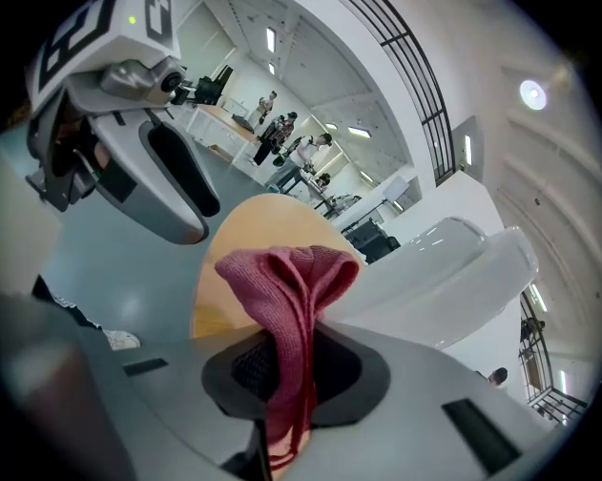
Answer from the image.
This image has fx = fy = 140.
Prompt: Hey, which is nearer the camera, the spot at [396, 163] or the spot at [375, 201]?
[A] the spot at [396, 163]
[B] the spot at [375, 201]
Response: [B] the spot at [375, 201]

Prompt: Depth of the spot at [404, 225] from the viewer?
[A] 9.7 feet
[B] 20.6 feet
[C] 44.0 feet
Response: [A] 9.7 feet

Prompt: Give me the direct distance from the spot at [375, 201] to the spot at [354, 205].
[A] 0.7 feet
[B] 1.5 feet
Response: [B] 1.5 feet

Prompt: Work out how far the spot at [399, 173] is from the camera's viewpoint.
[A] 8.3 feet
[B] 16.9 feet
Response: [A] 8.3 feet

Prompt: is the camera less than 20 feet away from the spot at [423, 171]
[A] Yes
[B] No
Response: [A] Yes

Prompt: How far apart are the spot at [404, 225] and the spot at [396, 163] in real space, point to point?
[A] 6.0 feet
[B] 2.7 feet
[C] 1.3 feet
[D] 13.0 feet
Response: [A] 6.0 feet

